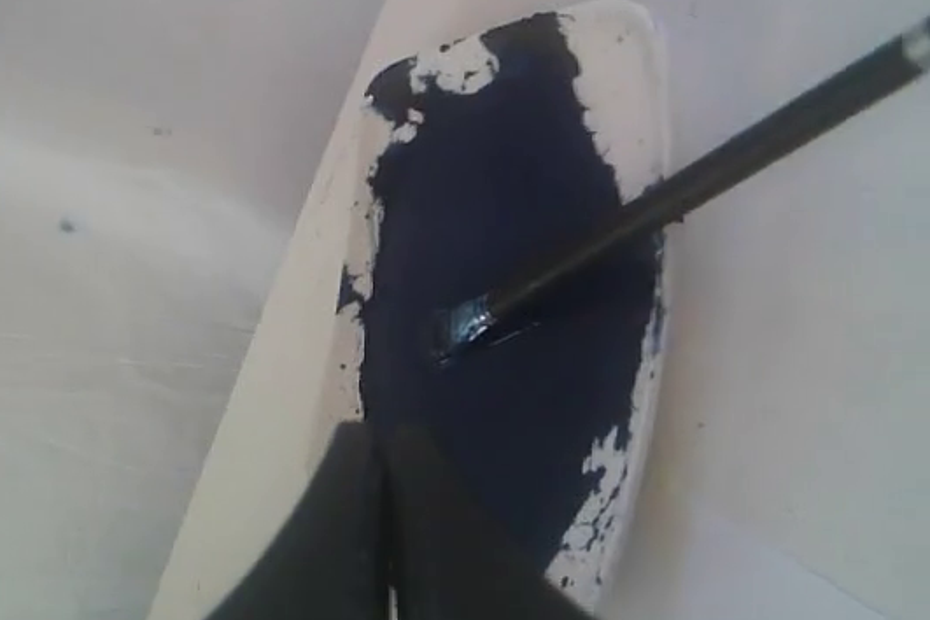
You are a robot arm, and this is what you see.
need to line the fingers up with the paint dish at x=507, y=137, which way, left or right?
right
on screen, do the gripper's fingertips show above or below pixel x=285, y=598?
above
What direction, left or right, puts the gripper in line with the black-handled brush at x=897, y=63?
right
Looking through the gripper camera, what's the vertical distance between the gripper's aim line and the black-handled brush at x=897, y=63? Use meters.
up: 0.048
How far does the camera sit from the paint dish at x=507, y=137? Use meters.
0.382
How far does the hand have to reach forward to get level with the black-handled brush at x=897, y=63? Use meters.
0.081
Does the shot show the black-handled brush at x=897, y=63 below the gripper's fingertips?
no
